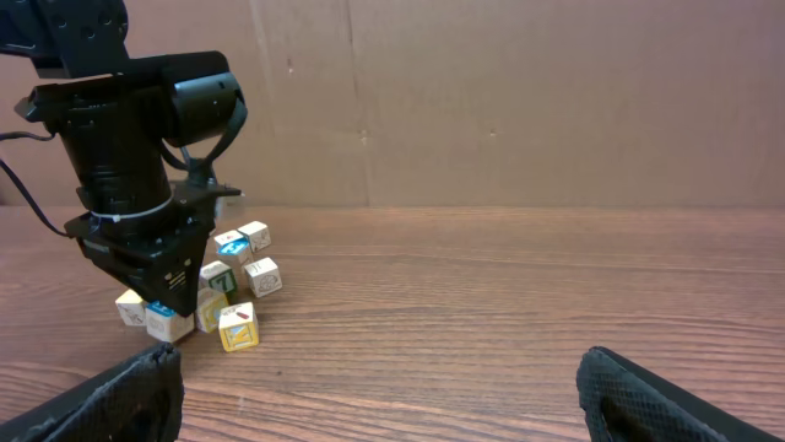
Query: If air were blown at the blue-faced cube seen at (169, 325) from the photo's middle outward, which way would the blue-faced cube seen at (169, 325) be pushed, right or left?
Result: left
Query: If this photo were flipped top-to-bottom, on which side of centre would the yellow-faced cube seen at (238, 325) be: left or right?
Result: left
